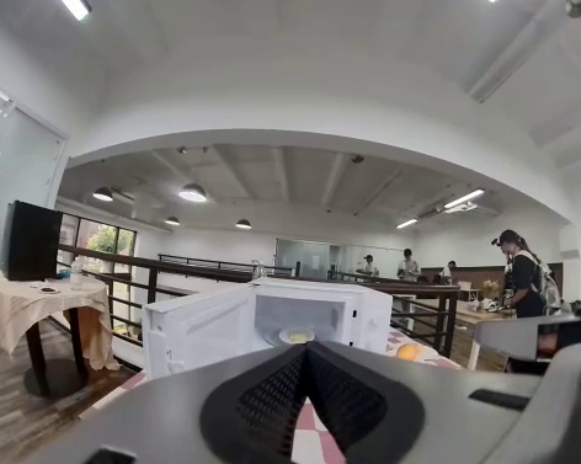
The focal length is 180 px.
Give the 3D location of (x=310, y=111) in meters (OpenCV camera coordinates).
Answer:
(0.164, -1.042, 1.470)

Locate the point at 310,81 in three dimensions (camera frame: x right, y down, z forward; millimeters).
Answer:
(176, -1428, 1523)

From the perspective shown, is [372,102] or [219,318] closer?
[219,318]

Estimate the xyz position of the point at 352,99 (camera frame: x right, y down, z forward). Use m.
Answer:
(0.549, -1.231, 1.484)

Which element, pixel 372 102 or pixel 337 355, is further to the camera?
pixel 372 102

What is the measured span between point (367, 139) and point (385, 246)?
144.83 inches

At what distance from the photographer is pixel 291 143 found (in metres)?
1.58

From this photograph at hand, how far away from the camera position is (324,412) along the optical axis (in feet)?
0.23

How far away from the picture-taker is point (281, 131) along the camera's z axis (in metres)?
1.46

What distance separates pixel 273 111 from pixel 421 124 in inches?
53.89

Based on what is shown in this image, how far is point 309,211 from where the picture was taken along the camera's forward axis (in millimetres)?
4601

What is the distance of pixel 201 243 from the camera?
4.56 metres

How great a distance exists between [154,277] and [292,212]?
3.60 meters

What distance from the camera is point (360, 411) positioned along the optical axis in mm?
52

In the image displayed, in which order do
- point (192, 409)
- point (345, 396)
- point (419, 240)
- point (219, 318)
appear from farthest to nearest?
point (419, 240), point (219, 318), point (345, 396), point (192, 409)

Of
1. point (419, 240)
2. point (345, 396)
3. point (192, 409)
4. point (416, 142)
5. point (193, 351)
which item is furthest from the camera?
point (419, 240)

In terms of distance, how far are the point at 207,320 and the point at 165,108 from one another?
87.76 inches

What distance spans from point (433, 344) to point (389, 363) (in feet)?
6.48

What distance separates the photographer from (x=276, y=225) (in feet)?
14.96

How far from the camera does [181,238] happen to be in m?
4.58

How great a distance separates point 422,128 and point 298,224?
3.40 meters

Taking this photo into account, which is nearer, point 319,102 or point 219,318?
point 219,318

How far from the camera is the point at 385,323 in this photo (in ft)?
1.56
